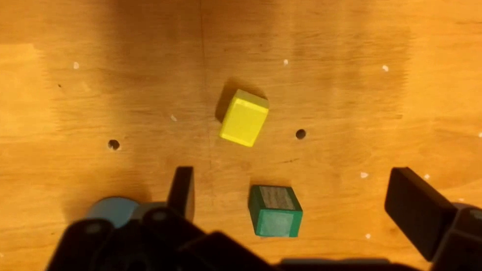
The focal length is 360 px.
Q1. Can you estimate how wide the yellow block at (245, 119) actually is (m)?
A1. My estimate is 0.029 metres.

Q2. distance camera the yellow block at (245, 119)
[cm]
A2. Around 26.3 centimetres.

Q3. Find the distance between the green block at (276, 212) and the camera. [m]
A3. I'd estimate 0.280 metres.

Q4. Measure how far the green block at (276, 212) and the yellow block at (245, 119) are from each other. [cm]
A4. approx 7.7 centimetres

